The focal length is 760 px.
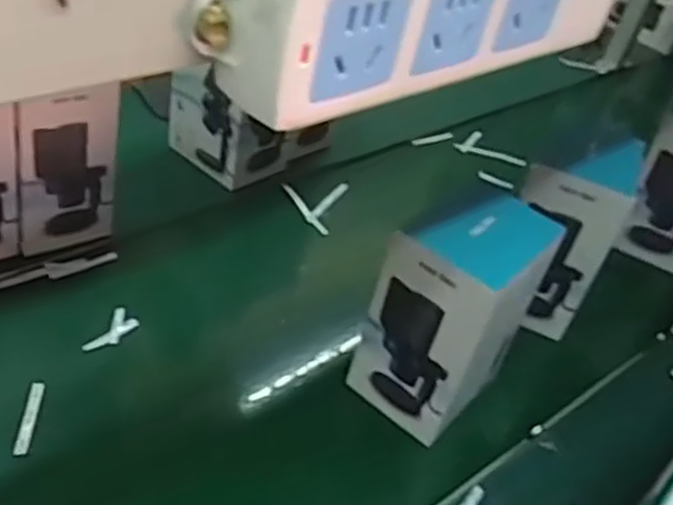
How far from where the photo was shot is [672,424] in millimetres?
941

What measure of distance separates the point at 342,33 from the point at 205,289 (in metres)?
1.097

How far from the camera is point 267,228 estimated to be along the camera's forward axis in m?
1.177

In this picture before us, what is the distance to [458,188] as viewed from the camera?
132.2 cm

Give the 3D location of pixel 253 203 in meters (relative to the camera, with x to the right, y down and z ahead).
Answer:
(-0.129, -0.077, 1.172)

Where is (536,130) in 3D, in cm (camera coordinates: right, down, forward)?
(39.2, -24.2, 152.2)

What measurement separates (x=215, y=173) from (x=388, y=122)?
1.135ft

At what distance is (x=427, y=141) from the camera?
4.360 ft

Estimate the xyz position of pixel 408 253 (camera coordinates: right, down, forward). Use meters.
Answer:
(0.069, 0.000, 0.741)

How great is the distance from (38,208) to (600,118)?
3.990 ft

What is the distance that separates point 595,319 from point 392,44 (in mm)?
960

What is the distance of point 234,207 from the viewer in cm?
119.5

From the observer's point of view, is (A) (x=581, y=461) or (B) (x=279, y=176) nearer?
(A) (x=581, y=461)

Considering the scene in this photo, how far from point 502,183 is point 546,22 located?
3.371 feet

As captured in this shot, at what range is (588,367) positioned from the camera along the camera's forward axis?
1.112 metres

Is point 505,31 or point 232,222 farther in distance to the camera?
point 232,222

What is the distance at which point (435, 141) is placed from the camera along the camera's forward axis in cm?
133.5

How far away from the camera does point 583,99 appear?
1.618 meters

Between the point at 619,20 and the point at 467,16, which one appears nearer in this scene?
the point at 467,16

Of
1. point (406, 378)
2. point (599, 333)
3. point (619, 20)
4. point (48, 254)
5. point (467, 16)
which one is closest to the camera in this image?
point (467, 16)

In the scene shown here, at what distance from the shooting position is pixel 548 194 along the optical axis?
2.997 ft

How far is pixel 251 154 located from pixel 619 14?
39.14 inches

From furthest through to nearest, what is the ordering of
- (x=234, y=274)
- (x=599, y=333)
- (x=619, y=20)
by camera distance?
(x=619, y=20), (x=234, y=274), (x=599, y=333)
